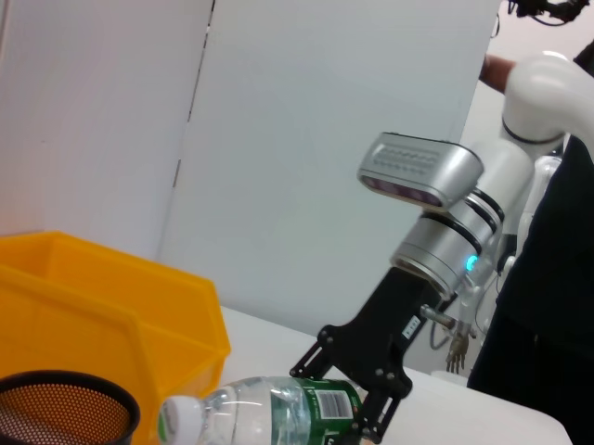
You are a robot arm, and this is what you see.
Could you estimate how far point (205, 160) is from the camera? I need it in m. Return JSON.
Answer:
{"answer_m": 0.880}
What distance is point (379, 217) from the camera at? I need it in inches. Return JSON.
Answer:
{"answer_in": 33.2}
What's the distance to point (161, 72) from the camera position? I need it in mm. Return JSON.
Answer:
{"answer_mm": 756}
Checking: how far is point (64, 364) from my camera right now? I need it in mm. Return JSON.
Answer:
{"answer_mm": 448}
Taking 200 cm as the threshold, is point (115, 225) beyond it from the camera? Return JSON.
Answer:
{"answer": false}
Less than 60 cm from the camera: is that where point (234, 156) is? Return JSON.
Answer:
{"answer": false}
